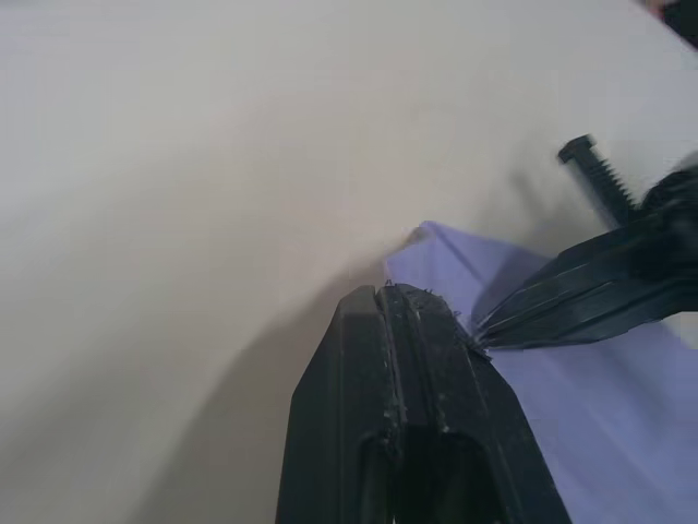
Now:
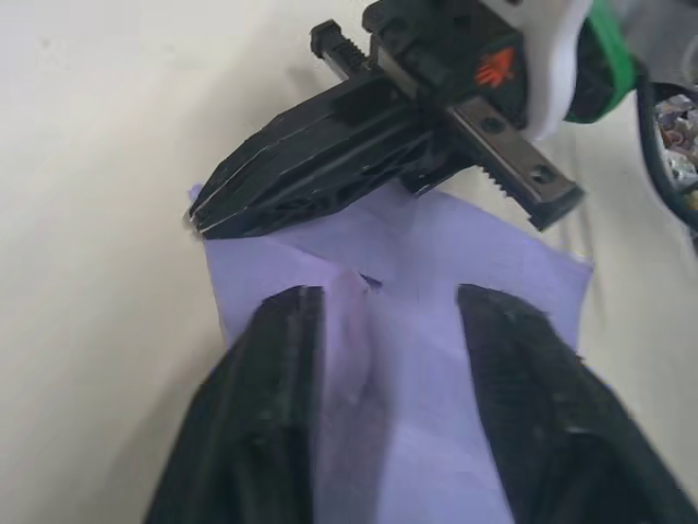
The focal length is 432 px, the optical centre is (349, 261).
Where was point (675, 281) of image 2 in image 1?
out of view
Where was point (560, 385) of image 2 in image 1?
on the gripper
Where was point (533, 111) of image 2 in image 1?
out of view
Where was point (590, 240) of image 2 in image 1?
out of view
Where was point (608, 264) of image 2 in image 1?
out of view
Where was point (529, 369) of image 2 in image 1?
on the gripper
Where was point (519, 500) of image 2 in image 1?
on the gripper
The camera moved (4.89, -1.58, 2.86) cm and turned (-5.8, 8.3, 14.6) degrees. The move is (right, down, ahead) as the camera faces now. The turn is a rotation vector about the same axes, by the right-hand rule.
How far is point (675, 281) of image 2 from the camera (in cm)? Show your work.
Match in image 1: out of view, so can't triangulate
Depth by eye ≈ 20.6 cm
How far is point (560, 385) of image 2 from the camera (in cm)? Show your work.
Match in image 1: it moves with the camera, so can't triangulate
Depth by eye ≈ 6.3 cm
